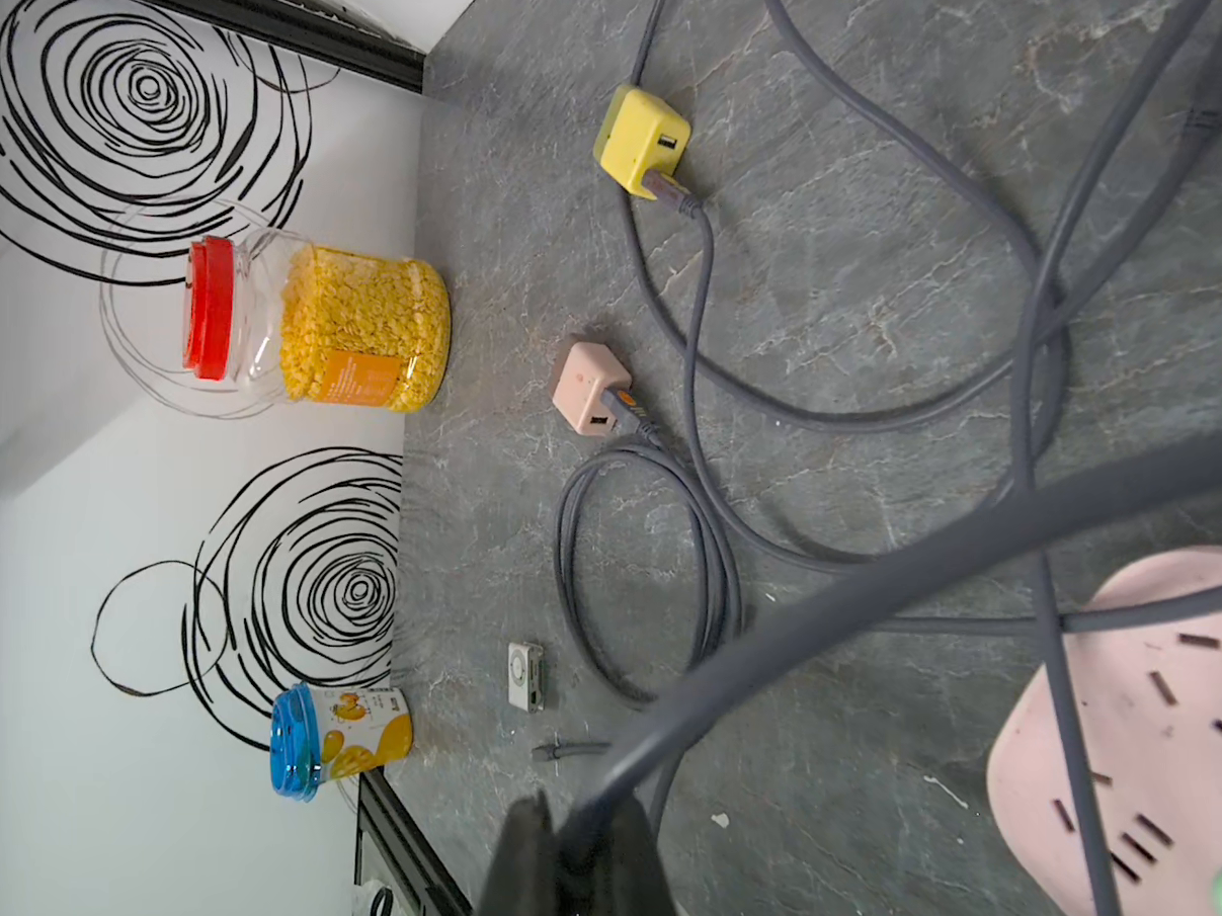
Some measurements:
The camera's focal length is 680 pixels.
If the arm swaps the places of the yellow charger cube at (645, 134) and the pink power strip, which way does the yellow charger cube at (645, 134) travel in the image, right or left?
right
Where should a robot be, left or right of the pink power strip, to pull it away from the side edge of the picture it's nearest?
left
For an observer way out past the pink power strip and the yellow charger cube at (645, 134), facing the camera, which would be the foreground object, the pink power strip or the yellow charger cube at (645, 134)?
the yellow charger cube
